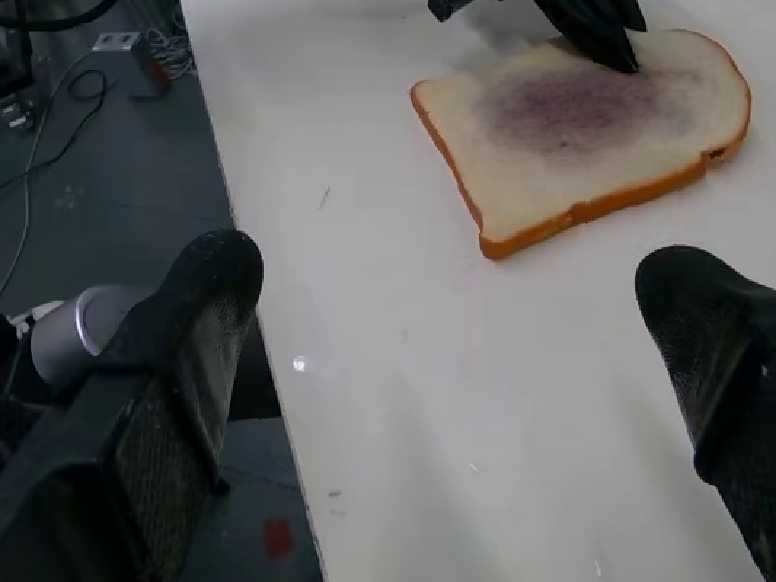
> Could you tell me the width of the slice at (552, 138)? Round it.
14cm
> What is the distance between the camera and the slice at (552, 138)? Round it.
25cm
